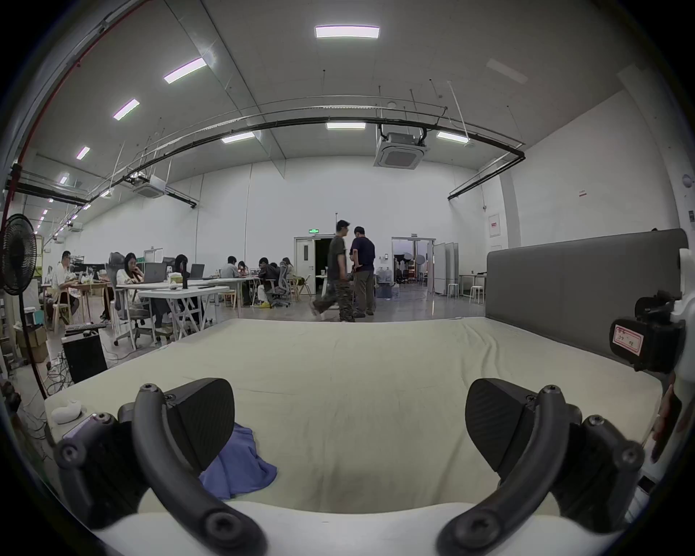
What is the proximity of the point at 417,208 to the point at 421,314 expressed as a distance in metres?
4.736

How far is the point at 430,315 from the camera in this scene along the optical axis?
4122mm

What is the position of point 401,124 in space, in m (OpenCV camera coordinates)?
(1.044, -2.984, 3.168)

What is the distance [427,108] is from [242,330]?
6347mm

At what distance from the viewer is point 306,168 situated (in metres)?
7.128

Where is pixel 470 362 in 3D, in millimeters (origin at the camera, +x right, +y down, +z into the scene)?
(479, 329, 673)

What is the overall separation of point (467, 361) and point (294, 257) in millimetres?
7057

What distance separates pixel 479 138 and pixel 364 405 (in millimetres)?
5183

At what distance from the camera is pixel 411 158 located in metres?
3.888

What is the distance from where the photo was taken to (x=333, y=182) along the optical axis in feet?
23.548

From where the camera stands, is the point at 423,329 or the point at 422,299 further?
the point at 422,299

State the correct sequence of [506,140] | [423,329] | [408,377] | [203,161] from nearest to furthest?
[408,377], [423,329], [506,140], [203,161]

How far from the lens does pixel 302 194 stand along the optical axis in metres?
7.164

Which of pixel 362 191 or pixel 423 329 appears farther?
pixel 362 191

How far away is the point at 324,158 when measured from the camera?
7128mm

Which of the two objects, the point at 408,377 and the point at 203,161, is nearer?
the point at 408,377

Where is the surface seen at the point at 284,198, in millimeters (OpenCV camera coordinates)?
(-2386, -3007, 7150)

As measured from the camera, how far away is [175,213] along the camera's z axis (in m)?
6.973

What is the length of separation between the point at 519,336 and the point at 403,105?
5.962 m

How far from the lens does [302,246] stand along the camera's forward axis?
726.0cm

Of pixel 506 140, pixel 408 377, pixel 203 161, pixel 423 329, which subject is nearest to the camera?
pixel 408 377

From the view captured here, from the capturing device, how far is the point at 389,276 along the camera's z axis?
6.889m

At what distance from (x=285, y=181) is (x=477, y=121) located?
6915mm
